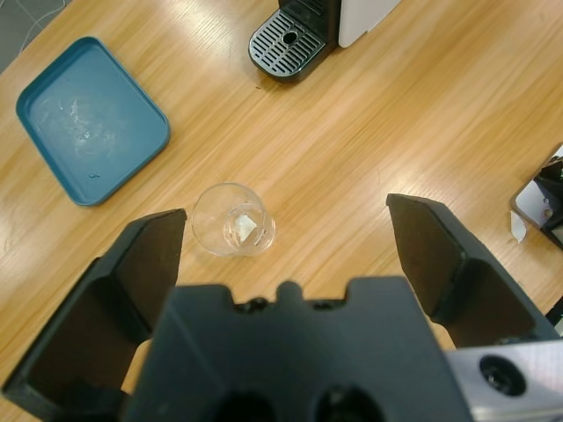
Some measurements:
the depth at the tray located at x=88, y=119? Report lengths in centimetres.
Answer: 37.4 centimetres
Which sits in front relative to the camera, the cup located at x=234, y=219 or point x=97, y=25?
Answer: The cup located at x=234, y=219
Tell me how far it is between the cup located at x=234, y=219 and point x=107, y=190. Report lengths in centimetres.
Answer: 18.4 centimetres
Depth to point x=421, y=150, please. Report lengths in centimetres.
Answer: 31.5 centimetres
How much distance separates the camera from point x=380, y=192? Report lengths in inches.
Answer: 12.4 inches
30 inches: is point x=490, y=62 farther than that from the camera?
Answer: No
